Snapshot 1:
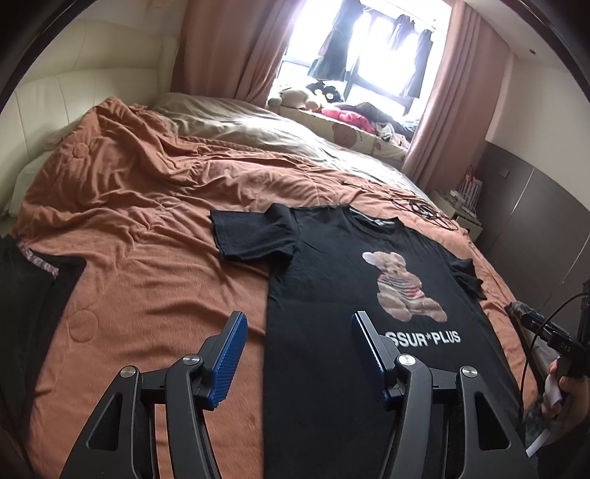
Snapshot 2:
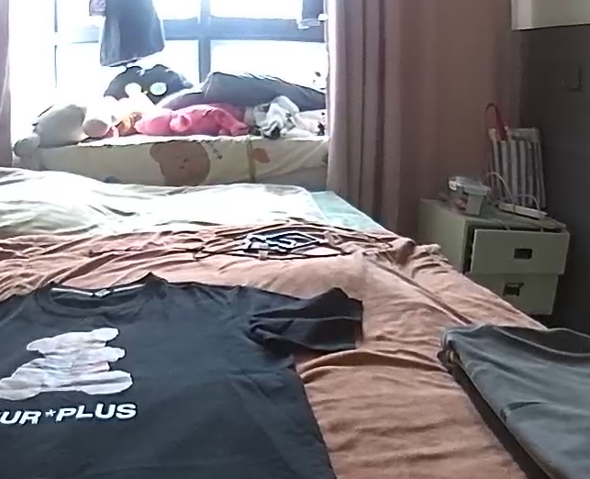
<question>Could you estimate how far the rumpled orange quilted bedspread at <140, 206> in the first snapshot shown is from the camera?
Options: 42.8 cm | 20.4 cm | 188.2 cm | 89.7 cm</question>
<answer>42.8 cm</answer>
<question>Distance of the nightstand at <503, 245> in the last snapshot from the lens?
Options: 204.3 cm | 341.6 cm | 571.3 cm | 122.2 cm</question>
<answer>204.3 cm</answer>
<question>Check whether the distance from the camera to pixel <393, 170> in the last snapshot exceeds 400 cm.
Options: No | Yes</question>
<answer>No</answer>
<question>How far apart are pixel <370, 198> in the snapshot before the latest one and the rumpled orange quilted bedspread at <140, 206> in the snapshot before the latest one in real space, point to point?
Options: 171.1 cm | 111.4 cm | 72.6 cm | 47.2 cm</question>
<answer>72.6 cm</answer>
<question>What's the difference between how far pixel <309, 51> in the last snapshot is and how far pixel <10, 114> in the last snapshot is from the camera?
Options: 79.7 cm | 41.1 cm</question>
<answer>79.7 cm</answer>
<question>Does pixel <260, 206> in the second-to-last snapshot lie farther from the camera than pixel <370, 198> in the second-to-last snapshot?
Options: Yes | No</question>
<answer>No</answer>
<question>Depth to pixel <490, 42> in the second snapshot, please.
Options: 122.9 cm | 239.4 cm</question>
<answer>239.4 cm</answer>
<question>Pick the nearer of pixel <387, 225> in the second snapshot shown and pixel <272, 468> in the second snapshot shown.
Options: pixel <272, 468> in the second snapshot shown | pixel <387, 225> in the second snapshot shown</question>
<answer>pixel <272, 468> in the second snapshot shown</answer>
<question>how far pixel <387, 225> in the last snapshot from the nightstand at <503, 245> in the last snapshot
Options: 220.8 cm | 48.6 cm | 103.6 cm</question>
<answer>48.6 cm</answer>
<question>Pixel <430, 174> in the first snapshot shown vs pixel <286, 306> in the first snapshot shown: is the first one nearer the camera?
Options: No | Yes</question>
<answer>No</answer>
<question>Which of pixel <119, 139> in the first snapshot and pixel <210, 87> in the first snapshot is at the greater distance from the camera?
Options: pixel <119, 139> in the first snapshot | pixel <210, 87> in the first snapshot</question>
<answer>pixel <210, 87> in the first snapshot</answer>
